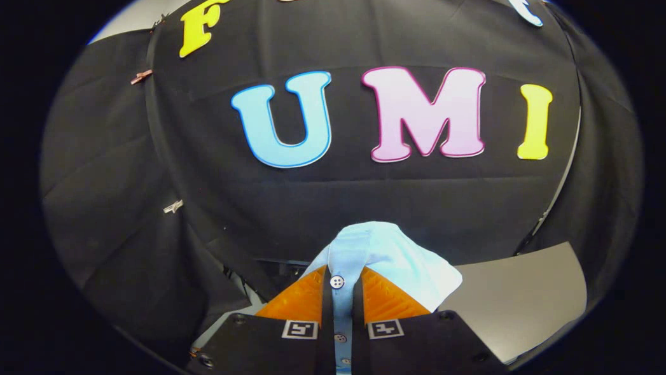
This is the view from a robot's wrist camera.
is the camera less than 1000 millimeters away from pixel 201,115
yes
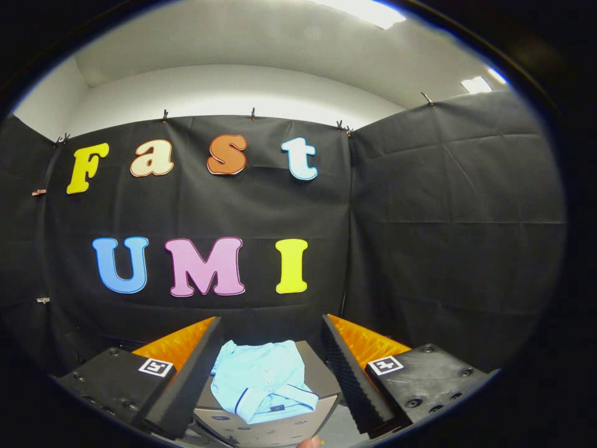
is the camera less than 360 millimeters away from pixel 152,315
no
